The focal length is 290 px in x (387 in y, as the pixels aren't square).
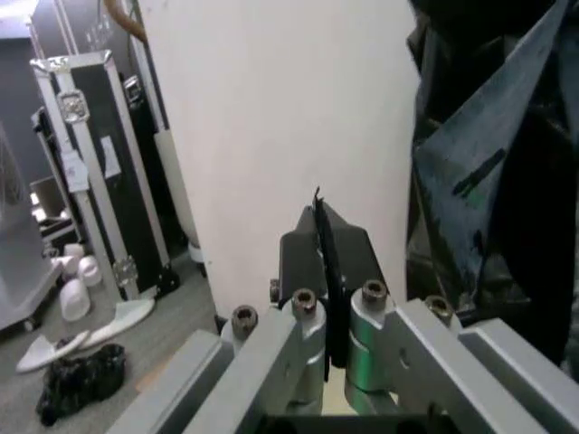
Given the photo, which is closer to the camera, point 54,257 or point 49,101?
point 49,101

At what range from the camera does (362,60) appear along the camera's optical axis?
0.420 m

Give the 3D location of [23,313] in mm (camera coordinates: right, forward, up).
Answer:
(-1151, 1273, -304)

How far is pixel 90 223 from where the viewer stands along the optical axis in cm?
104.4

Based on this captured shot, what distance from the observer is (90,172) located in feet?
3.347

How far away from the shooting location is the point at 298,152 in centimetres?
53.7

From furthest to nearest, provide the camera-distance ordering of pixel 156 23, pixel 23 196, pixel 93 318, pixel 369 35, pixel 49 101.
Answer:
pixel 23 196 → pixel 93 318 → pixel 49 101 → pixel 156 23 → pixel 369 35

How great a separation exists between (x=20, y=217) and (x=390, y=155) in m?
1.790

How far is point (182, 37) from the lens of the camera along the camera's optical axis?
65.3 cm

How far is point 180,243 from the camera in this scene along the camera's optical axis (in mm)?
1660

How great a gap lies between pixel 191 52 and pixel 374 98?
433 millimetres

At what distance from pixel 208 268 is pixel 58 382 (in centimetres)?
46.8

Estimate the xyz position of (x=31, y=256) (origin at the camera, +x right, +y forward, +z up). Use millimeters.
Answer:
(-1291, 1472, -137)

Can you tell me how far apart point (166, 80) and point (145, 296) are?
2.343 ft

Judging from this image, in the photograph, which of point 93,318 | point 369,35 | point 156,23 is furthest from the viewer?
point 93,318

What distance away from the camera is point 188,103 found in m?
0.707

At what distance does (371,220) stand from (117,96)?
1.007 m

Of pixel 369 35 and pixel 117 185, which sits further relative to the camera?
pixel 117 185

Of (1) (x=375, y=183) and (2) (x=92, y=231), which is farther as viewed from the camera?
(2) (x=92, y=231)

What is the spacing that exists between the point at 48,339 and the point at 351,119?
1.369 metres

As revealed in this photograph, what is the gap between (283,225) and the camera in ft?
2.012

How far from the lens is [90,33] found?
1.515m

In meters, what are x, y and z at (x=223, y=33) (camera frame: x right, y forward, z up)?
(-0.126, 0.574, 0.275)
